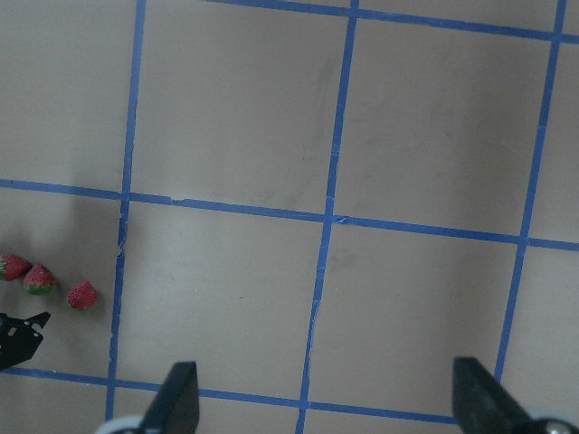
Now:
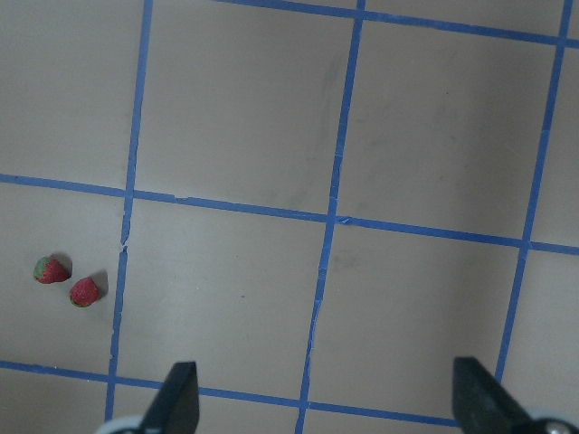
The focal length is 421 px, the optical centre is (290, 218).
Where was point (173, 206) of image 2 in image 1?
[169, 208]
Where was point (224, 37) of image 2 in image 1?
[218, 37]
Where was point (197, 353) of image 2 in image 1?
[196, 355]
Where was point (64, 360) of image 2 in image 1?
[63, 364]
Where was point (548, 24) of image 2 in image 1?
[543, 20]
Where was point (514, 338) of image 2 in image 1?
[513, 335]
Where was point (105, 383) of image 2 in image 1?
[104, 387]
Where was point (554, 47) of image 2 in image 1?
[549, 42]
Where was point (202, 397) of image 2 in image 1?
[201, 399]
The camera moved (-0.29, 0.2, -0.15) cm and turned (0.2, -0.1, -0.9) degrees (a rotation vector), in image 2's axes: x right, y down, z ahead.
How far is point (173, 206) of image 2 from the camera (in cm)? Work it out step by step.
Match in image 1: (169, 208)
Lens distortion: small
With the camera's turn undone = (169, 208) rotated by (-0.2, 0.1, 0.9) degrees = (170, 208)
Parallax in x = 170 − 173 = -3 px, too small to triangulate
Depth by eye ≈ 50.5 cm
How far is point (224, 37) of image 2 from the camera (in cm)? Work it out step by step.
Match in image 1: (218, 37)
Lens distortion: small
With the camera's turn undone = (218, 37) rotated by (-0.2, 0.1, 0.9) degrees = (222, 38)
Parallax in x = 222 − 224 = -2 px, too small to triangulate
Depth by eye ≈ 48.4 cm
